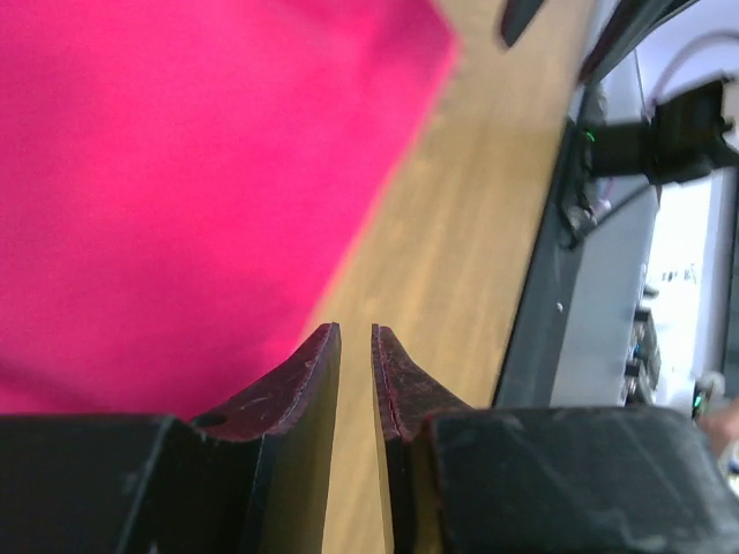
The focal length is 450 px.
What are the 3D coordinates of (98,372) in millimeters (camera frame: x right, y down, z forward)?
(-83, 27, 136)

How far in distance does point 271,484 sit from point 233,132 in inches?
5.69

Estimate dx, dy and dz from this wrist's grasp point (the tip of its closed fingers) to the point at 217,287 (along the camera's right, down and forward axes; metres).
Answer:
(-0.051, -0.015, 0.016)

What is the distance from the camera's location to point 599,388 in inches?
26.00

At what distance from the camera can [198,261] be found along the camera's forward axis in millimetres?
159

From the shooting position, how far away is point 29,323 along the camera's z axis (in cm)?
12.2

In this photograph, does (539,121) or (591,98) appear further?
(591,98)

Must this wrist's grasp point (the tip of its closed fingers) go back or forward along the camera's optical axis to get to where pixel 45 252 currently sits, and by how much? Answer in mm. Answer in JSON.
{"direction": "back", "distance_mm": 26}

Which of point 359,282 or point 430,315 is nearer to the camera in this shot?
point 359,282

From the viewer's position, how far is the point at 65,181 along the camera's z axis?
0.126m

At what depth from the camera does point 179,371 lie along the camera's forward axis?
6.14 inches

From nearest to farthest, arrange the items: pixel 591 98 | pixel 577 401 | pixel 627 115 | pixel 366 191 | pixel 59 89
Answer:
1. pixel 59 89
2. pixel 366 191
3. pixel 591 98
4. pixel 577 401
5. pixel 627 115

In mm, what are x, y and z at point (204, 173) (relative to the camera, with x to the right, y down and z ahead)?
(-59, -39, 159)

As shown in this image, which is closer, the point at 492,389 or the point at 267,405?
the point at 267,405

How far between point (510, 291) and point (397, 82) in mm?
207

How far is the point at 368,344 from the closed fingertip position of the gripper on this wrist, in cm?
9.0

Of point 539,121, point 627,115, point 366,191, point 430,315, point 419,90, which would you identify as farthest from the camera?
point 627,115

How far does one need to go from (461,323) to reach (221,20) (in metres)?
0.230

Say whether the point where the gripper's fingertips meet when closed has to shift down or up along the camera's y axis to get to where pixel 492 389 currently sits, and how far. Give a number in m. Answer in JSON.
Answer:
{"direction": "down", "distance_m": 0.070}

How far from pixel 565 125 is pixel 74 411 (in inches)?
19.23

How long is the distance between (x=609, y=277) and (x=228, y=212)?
2.075 ft

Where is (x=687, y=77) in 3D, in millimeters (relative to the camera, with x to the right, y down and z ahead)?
(489, -320, 695)

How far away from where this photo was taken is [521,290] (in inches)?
15.76

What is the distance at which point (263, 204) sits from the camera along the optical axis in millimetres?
179

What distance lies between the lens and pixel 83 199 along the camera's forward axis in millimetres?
130

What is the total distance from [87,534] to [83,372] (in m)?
0.124

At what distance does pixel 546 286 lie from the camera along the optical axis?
0.445 meters
